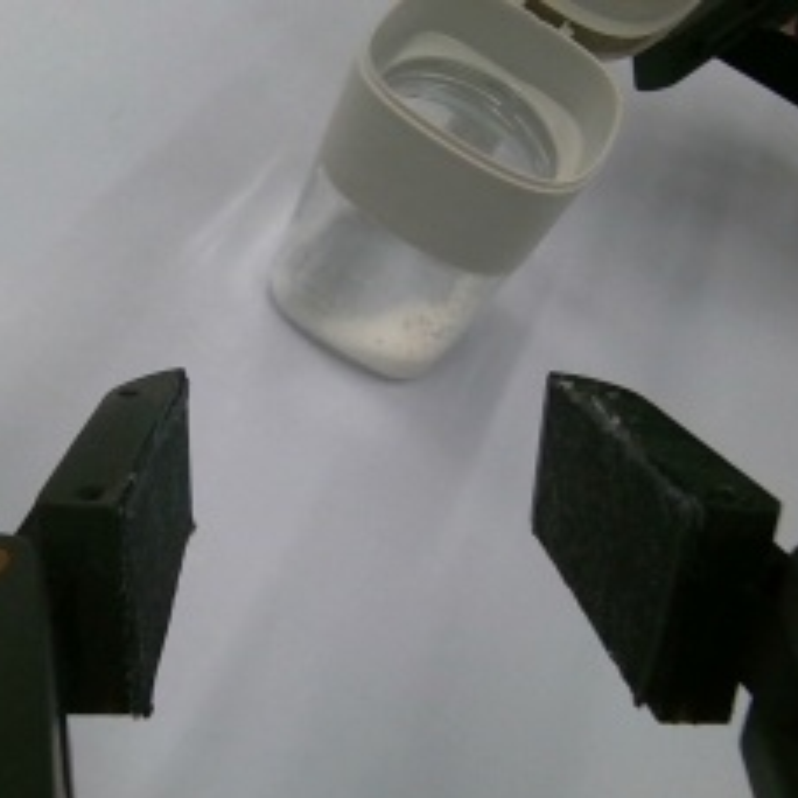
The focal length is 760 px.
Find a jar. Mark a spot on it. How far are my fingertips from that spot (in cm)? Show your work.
Where the fingertips would meet: pixel (358, 433), depth: about 11.2 cm
Jar: pixel (449, 194), depth: about 20.1 cm
Forward = object depth - fingertip depth = 20.1 - 11.2 = 8.9 cm
Right of the fingertips: about 3.2 cm
Down from the fingertips: about -6.2 cm
Straight-line distance = sqrt(forward^2 + right^2 + down^2) = sqrt(8.9^2 + 3.2^2 + (-6.2)^2) = 11.3 cm
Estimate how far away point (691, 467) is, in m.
0.078
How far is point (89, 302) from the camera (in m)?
0.263
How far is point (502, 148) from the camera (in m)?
0.246
